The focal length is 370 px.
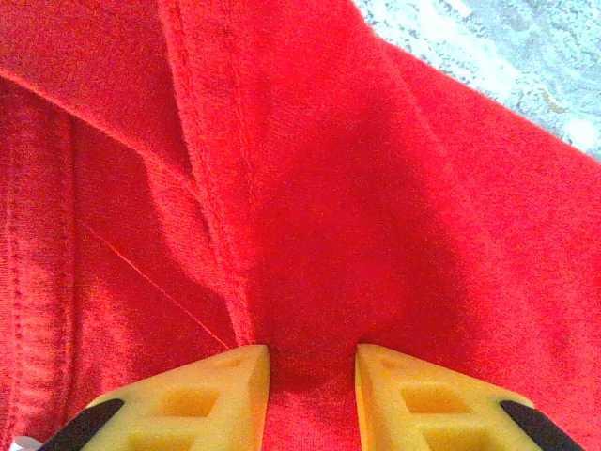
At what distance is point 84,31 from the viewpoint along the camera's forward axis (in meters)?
0.07

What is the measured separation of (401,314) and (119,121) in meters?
0.08

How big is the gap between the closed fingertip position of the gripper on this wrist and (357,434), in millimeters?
24

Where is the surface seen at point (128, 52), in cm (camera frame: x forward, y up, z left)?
(7.5, 3.6, 3.7)

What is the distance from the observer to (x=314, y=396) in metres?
0.09

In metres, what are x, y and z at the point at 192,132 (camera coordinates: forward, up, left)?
(0.078, 0.020, 0.024)

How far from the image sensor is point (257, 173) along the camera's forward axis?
82 mm

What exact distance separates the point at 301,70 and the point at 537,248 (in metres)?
0.08

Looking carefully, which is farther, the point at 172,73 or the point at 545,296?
the point at 545,296

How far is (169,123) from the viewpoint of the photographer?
79 millimetres

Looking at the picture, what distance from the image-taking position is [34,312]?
3.26 inches

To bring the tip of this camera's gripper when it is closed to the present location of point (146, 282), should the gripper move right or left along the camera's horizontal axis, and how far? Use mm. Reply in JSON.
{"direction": "left", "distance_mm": 39}

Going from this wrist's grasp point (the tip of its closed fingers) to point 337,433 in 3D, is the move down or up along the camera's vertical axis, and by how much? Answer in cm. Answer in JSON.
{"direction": "down", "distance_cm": 1.9}

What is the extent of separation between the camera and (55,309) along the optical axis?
84mm

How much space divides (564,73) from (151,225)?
0.385 feet

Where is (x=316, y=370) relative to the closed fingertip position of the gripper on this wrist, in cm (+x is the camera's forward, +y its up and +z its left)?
(-0.3, 0.0, -0.2)

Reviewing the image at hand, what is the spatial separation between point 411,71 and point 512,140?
32 mm

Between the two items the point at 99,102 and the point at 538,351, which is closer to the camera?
the point at 99,102

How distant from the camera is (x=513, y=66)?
0.10 m

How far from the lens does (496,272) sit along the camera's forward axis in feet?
0.30

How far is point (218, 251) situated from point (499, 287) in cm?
7.1

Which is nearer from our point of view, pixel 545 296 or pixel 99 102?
pixel 99 102

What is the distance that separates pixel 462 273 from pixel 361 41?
0.195 feet

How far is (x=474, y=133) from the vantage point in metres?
0.09

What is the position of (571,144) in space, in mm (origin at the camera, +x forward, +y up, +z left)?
(106, 24, -77)
